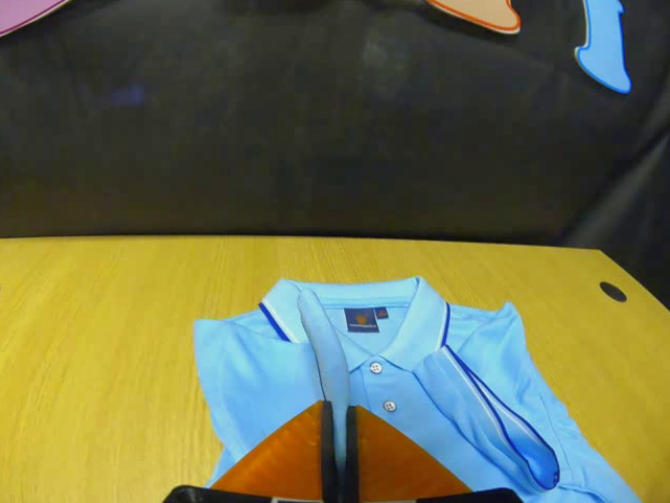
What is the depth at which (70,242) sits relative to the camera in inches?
12.02

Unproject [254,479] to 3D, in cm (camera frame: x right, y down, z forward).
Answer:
(-2.5, 7.6, 7.6)

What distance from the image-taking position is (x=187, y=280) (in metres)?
0.277

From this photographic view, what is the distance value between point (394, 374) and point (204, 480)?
147 mm

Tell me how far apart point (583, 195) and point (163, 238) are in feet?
1.951

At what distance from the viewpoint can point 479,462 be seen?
0.146m

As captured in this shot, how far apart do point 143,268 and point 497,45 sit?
45.6 centimetres

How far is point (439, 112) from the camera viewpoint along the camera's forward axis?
0.324 meters

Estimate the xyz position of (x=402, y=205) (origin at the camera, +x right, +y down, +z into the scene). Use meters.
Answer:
(0.081, -0.063, 0.392)

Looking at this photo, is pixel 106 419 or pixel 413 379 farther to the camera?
pixel 413 379

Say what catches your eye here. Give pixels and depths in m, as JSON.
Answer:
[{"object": "light blue polo shirt", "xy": [429, 415], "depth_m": 0.183}, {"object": "wooden table", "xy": [73, 384], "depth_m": 0.155}]

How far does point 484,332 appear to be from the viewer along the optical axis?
0.801 ft

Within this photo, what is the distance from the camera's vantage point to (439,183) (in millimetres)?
383

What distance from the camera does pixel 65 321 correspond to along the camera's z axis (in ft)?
0.660

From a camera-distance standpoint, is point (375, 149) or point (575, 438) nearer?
point (575, 438)

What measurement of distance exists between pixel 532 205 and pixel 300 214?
32.2 centimetres

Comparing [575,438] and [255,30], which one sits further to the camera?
[255,30]

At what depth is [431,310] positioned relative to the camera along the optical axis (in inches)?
10.49
